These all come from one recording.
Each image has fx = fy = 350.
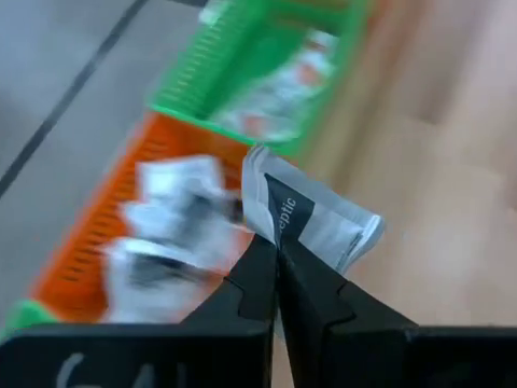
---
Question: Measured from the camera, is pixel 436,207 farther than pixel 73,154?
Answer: No.

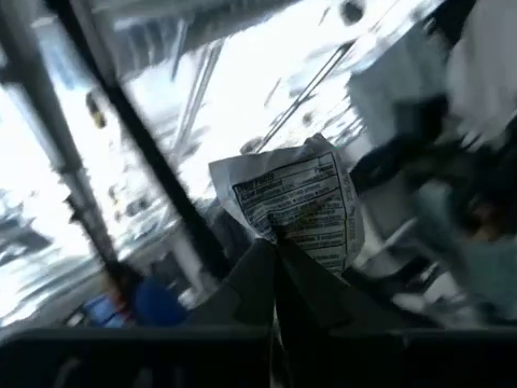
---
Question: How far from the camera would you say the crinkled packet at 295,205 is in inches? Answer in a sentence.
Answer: I'd estimate 4.0 inches.

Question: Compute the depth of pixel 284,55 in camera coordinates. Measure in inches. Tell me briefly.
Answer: Roughly 88.2 inches.

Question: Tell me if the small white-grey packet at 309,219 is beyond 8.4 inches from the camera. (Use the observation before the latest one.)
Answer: No.

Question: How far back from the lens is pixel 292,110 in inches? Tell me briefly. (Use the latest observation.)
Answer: Looks like 107.2 inches.

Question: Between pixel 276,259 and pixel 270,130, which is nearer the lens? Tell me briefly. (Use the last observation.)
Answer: Pixel 276,259, it seems.

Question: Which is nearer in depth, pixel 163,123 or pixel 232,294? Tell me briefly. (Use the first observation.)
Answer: Closer: pixel 232,294

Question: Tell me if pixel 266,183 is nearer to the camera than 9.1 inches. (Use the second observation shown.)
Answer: Yes.

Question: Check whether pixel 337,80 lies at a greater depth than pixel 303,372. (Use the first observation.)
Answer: Yes.

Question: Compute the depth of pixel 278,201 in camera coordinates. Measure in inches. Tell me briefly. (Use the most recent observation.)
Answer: Close to 4.0 inches.

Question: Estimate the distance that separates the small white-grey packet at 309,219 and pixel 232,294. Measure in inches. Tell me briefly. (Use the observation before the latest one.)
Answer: About 1.8 inches.

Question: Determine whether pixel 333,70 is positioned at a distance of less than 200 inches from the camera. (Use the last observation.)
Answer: Yes.

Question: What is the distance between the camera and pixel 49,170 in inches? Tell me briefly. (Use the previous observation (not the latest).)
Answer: 57.7 inches.

